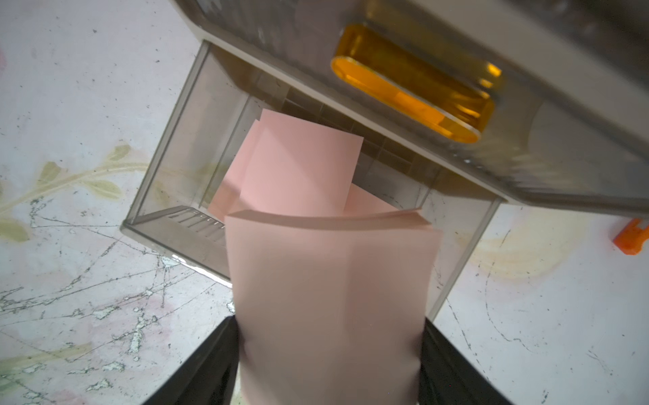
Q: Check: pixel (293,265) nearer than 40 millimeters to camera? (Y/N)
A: N
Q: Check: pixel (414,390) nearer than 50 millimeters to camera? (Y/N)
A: N
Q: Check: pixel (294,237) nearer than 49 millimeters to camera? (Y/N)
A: N
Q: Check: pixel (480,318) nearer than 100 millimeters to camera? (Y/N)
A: N
